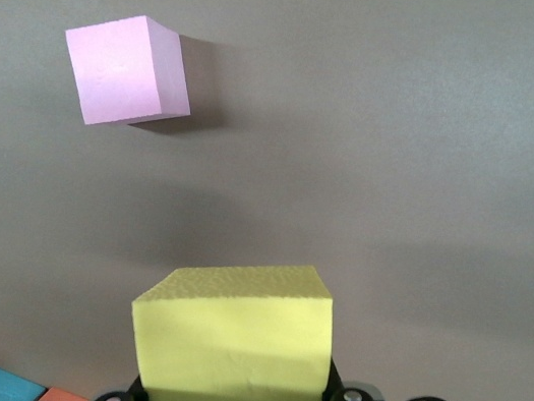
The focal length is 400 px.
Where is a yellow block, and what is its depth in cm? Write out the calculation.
Location: (234, 339)
Edges: (137, 361), (330, 361)
Apparent size = 330 − 137 = 193 px
Actual size ≈ 5.7 cm
Distance from the camera = focal length × actual size / apparent size = 400 × 5.7 / 193 = 11.8 cm
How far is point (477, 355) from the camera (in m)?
0.332
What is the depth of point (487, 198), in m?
0.302
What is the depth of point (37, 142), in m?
0.351
